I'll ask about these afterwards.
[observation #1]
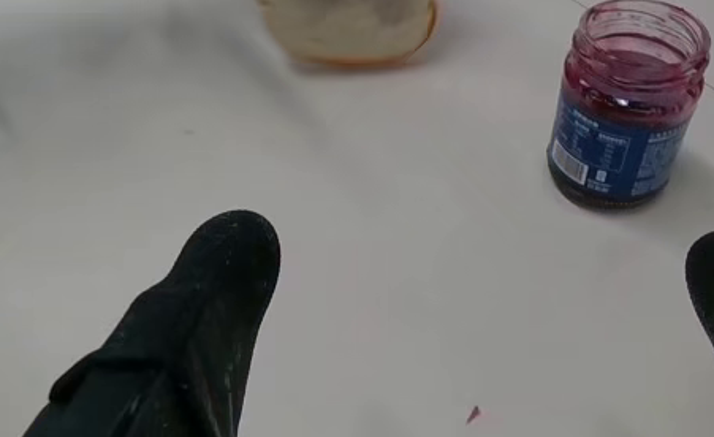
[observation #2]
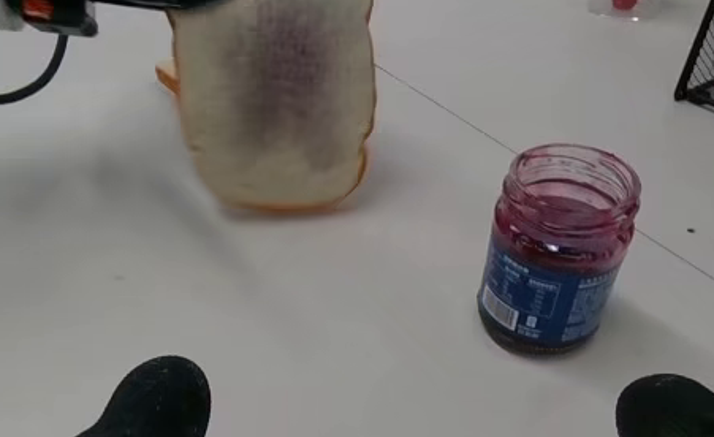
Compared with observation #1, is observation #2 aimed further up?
yes
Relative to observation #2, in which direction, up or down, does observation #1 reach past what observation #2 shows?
down
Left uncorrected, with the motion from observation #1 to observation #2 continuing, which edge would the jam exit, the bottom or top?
bottom
